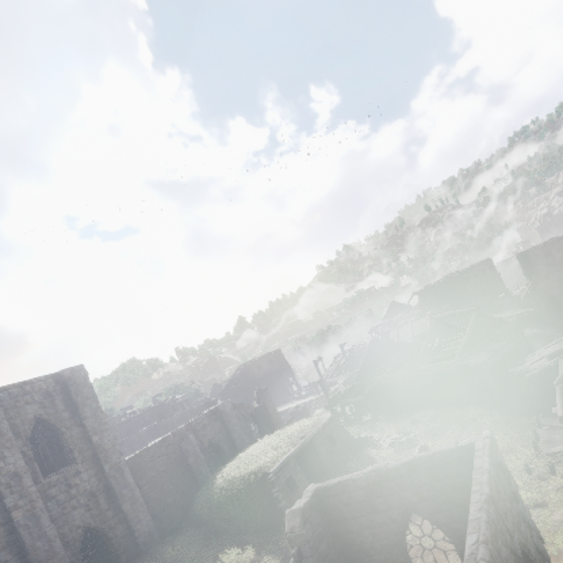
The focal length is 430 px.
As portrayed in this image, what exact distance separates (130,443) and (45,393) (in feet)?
89.2

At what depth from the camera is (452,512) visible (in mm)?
10991

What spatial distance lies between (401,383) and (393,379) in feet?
3.02

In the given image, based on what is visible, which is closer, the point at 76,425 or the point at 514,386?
the point at 76,425

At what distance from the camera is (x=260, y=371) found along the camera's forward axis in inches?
3013

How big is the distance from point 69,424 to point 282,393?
57018 millimetres

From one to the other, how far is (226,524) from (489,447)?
1749 centimetres

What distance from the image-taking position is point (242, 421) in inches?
1358

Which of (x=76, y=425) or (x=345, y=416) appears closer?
(x=76, y=425)

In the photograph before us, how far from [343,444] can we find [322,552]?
55.9 ft

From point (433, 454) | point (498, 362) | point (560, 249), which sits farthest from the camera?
point (560, 249)

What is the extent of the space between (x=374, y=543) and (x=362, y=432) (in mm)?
23462

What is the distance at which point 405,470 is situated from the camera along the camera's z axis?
11550 millimetres

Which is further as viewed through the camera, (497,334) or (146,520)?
(497,334)

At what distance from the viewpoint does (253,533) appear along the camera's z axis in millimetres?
21538

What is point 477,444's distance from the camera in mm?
10415

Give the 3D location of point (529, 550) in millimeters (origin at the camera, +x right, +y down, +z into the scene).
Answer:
(5500, 5999, 8462)

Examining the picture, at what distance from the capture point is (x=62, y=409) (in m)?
24.3

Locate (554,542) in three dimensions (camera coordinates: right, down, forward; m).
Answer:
(9.72, 9.36, 13.52)

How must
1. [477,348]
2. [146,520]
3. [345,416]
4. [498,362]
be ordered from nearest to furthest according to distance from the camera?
[146,520] → [498,362] → [477,348] → [345,416]

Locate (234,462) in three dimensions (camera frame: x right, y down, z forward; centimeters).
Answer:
(-273, 1123, 2629)

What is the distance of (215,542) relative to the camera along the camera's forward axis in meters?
22.0

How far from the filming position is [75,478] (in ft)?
75.4
